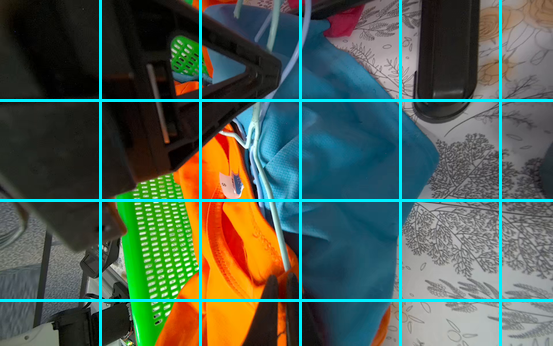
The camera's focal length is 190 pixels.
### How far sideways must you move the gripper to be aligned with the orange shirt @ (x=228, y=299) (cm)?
Left 4.3cm.

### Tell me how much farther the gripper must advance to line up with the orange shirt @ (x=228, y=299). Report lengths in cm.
3.7cm.

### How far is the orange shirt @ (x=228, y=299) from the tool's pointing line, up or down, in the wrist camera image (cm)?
Down 7.0cm.

